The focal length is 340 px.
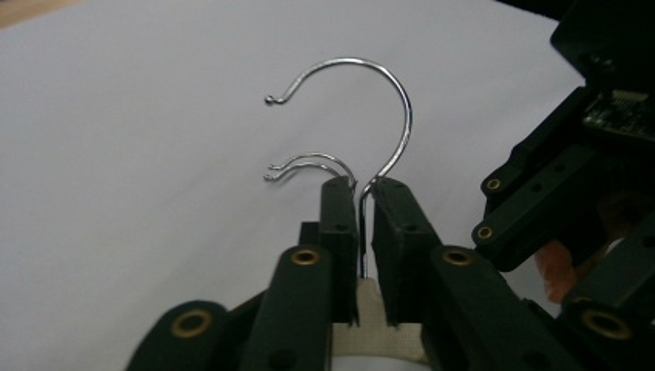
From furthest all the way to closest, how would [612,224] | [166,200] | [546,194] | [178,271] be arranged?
[166,200]
[178,271]
[612,224]
[546,194]

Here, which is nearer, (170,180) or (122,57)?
(170,180)

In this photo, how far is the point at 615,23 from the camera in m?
0.102

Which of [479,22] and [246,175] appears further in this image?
[479,22]

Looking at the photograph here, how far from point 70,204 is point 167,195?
53 millimetres

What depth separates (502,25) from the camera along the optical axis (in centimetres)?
33.2

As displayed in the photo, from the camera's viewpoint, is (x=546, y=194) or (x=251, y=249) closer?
(x=546, y=194)

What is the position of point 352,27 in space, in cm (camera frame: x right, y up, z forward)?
(2.4, 15.0, 31.6)

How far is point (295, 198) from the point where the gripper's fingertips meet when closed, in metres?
0.093

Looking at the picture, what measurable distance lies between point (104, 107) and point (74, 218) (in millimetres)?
92

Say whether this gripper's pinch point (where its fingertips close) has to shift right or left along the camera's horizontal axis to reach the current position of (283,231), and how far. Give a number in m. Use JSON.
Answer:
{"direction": "left", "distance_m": 0.035}

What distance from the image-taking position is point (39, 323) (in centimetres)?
15.4

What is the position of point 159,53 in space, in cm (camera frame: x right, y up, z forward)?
(-13.9, 11.0, 27.6)

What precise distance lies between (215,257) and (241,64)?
168mm

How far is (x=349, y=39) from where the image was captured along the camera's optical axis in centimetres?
30.3

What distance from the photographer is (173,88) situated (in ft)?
0.826

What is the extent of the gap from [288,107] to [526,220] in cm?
17.9

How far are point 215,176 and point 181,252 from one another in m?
0.051

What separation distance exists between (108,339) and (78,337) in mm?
14

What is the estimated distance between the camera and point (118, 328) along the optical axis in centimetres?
15.4

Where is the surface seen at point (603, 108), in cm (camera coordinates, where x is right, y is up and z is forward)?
(9.4, 2.6, 11.3)

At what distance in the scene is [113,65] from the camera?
10.34 inches

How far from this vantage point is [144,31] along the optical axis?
0.292m

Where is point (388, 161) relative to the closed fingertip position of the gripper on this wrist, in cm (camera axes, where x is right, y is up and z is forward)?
(2.9, 2.3, 10.0)

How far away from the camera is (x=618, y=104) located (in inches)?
4.36

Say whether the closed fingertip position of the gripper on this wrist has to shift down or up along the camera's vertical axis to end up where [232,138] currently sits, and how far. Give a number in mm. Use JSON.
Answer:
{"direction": "up", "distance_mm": 39}

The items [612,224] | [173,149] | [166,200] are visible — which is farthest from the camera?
[173,149]
